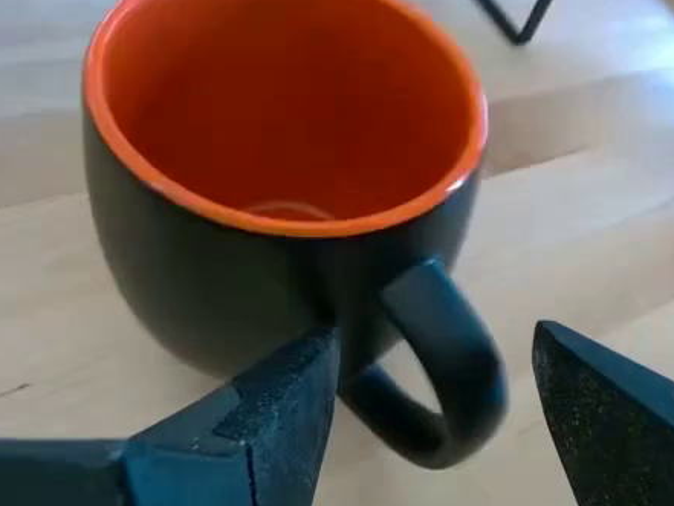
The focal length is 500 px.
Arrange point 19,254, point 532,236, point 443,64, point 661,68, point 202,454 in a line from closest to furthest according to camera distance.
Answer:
point 202,454
point 443,64
point 19,254
point 532,236
point 661,68

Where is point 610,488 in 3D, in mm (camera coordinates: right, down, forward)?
(42, 36, 71)

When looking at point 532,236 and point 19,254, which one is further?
point 532,236

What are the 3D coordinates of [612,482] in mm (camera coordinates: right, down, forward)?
(42, 35, 71)

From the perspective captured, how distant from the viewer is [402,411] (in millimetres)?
137

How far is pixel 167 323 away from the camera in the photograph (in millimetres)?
121

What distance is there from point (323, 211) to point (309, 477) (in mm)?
102

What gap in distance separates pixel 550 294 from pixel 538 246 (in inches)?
1.00

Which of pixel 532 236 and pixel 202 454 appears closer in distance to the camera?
pixel 202 454

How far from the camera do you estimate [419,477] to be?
0.17m

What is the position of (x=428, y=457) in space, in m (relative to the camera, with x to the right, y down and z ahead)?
(0.024, 0.054, 0.128)

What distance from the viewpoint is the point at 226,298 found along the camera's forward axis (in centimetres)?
10.6

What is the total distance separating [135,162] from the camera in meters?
0.10

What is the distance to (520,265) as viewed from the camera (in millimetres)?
225

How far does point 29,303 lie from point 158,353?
50 millimetres

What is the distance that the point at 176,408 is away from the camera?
6.97 inches

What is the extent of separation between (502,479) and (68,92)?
249 millimetres

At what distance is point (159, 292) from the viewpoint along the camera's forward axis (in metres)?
0.11

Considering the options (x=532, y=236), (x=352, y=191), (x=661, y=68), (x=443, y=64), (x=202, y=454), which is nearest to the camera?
(x=202, y=454)

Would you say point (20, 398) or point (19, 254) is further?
point (19, 254)

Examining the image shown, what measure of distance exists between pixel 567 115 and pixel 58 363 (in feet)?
0.92

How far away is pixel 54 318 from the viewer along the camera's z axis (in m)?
0.19
